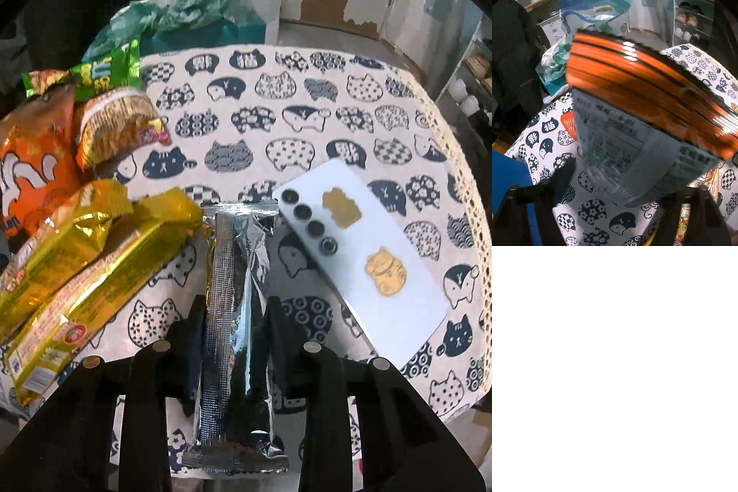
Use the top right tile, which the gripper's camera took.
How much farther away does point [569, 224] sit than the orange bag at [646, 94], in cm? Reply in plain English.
Approximately 7.8 cm.
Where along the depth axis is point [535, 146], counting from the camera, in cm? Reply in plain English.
Estimated at 18.8 cm.
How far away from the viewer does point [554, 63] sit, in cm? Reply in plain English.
Roughly 34.0 cm from the viewpoint.
